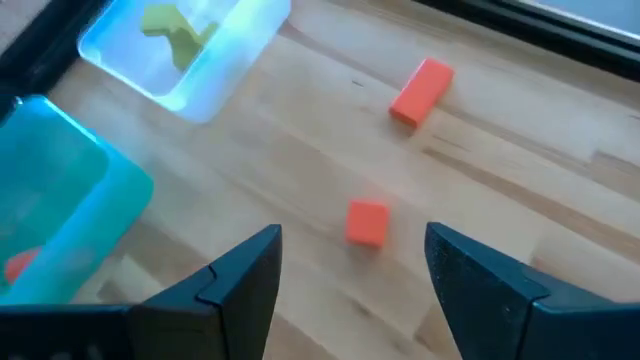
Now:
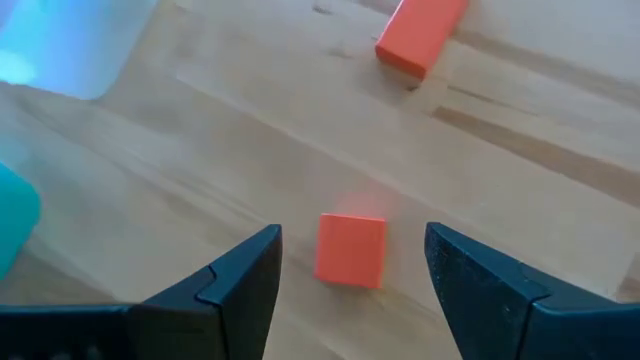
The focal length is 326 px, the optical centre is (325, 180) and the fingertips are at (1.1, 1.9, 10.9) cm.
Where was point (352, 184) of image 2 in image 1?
[368, 190]
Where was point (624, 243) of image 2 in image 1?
[533, 233]
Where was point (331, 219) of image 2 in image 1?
[356, 204]
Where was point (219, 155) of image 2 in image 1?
[280, 166]
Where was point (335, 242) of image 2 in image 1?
[358, 218]
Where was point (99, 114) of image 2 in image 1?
[204, 134]
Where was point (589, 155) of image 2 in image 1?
[517, 183]
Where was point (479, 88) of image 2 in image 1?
[451, 138]
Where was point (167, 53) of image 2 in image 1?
[254, 99]
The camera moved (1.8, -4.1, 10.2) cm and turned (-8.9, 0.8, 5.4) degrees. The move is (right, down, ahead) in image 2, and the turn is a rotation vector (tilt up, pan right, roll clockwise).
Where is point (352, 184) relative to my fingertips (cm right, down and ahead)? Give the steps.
Match in image 1: (368, 190)
Lens distortion: small
Without the rotation = (368, 190) rotated by (8.9, -0.8, -5.4) degrees = (362, 135)
Shift in y = 135 - 184 = -49 px
Pixels from centre = 135 - 180 = -45 px
Depth = (focal length · move down - pixels from centre · move ahead) / shift = (326 · (-4.1) - (-45) · 10.2) / (-49) = (-1336.6 - (-459)) / (-49) = -877.6 / (-49) = 17.9 cm
Right of the camera = (x - centre x) · depth / focal length = (352 - 325) · 17.9 / 326 = 1.5 cm
Down from the camera = (y - centre y) · depth / focal length = (184 - 180) · 17.9 / 326 = 0.2 cm
From the fingertips = (right, down, depth) - fingertips = (1.5, 0.2, 17.9) - (1.1, 1.9, 10.9) = (0.4, -1.7, 7.0) cm
Between the fingers? no
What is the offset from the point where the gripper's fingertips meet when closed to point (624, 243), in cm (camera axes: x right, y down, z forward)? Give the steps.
Match in image 1: (533, 233)
Lens distortion: small
Without the rotation = (533, 233) rotated by (8.9, -0.8, -5.4) degrees = (527, 163)
Shift in x = 527 - 624 = -97 px
Pixels from centre = 527 - 325 = 202 px
Depth = (focal length · move right - pixels from centre · move ahead) / shift = (326 · 1.8 - 202 · 10.2) / (-97) = (586.8 - 2060.4) / (-97) = -1473.6 / (-97) = 15.2 cm
Right of the camera ≈ 14.1 cm
Down from the camera ≈ 3.0 cm
From the fingertips = (right, down, depth) - fingertips = (14.1, 3.0, 15.2) - (1.1, 1.9, 10.9) = (13.0, 1.1, 4.3) cm
Between the fingers? no
